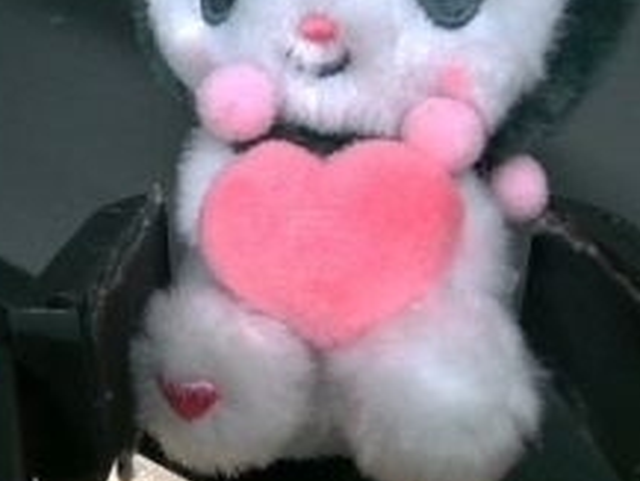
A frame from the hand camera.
estimated 3D distance, the surface at column 19, row 48 to the surface at column 33, row 113 ... 0.6 inches.
larger camera distance the surface at column 134, row 39 or the surface at column 614, row 234 ... The surface at column 134, row 39.
d_depth(the surface at column 33, row 113, the surface at column 231, row 364) ... 2.4 inches.
closer: the surface at column 561, row 90 or the surface at column 19, row 48 ... The surface at column 561, row 90.
depth of the surface at column 387, row 51 ... 2.8 inches.
